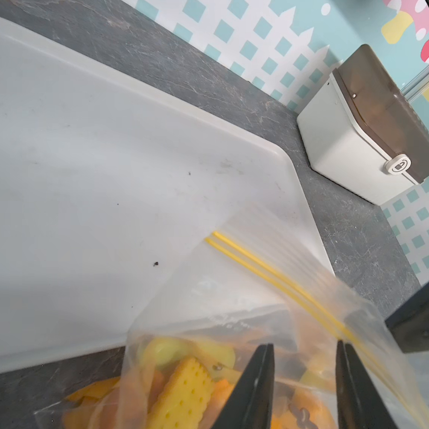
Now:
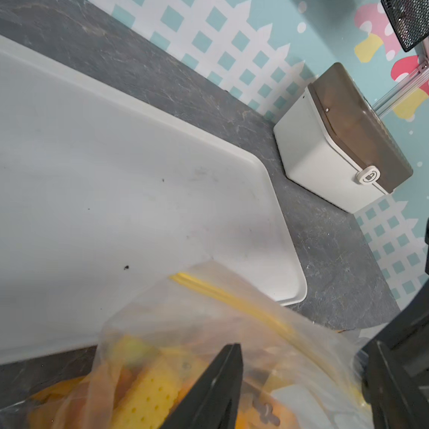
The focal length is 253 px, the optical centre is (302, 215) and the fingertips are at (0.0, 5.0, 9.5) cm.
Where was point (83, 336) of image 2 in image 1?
[114, 336]
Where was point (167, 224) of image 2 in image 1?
[194, 218]
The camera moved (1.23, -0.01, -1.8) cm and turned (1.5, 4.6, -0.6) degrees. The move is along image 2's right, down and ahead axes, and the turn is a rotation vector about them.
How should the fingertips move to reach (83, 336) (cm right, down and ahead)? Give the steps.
Match in image 1: (114, 336)
Lens distortion: small, but non-square pixels can throw off triangulation
Depth ≈ 17.7 cm
Right of the camera ≈ -15.4 cm
Down from the camera ≈ 8.0 cm
Offset = (right, down, depth) - fingertips = (-15.4, 8.0, 17.7) - (0.0, 5.0, 9.5) = (-15.4, 3.0, 8.2) cm
Between the fingers? no
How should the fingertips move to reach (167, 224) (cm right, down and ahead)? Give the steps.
Match in image 1: (194, 218)
Lens distortion: small
Without the rotation = (194, 218) rotated by (-1.5, -4.6, 0.6) degrees = (169, 224)
Shift in x = 169 - 167 = 2 px, too small to triangulate
Depth ≈ 27.4 cm
Right of the camera = (x - centre x) · depth / focal length = (167 - 302) · 27.4 / 253 = -14.6 cm
Down from the camera = (y - centre y) · depth / focal length = (224 - 215) · 27.4 / 253 = 1.0 cm
Offset = (right, down, depth) - fingertips = (-14.6, 1.0, 27.4) - (0.0, 5.0, 9.5) = (-14.6, -4.0, 17.9) cm
Between the fingers? no
